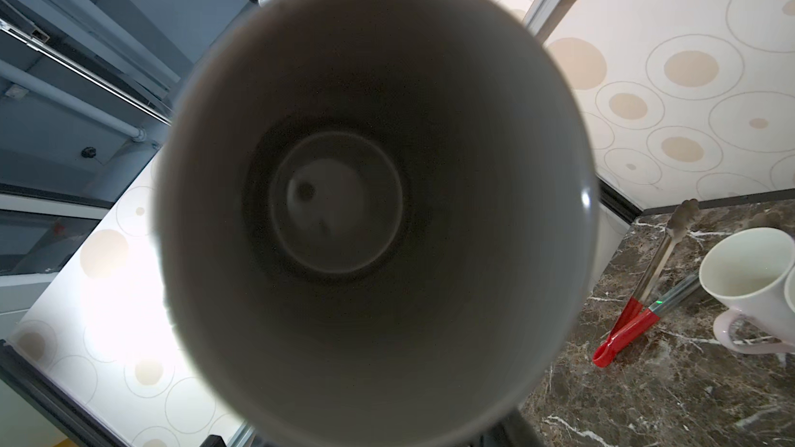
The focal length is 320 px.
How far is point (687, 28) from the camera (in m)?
0.396
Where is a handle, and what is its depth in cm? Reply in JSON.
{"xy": [723, 321], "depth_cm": 31.7}
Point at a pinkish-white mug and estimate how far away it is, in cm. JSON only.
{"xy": [745, 267], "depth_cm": 33.9}
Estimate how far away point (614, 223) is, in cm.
76.2
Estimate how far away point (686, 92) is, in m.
0.460
